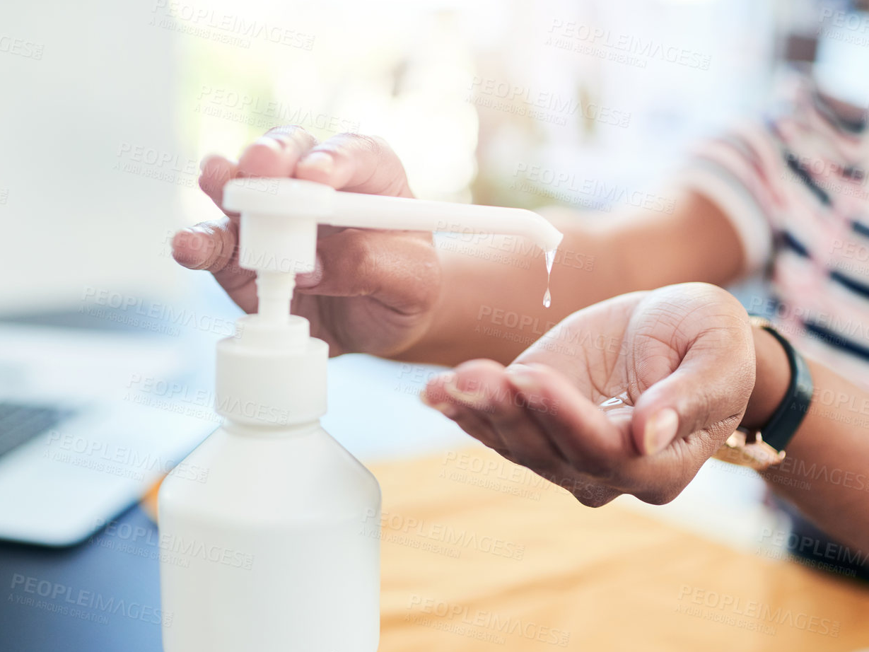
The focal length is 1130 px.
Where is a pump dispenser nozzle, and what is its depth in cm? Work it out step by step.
Location: (292, 252)
Endpoints: (217, 363), (522, 209)
Size in pixels = sqrt((522 - 217)^2 + (363 - 209)^2) = 342 px
Real size: about 12.2 cm
Depth = focal length * real size / size in pixels = 1130 * 12.2 / 342 = 40.3 cm
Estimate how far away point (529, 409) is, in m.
0.409
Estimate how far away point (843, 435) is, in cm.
58.5
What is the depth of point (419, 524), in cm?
75.7
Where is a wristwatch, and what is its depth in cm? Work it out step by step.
Location: (778, 422)
Endpoints: (752, 469), (797, 352)
Size in pixels = sqrt((797 - 752)^2 + (469 - 352)^2) = 125 px
Real size: about 6.1 cm
Depth = focal length * real size / size in pixels = 1130 * 6.1 / 125 = 55.1 cm
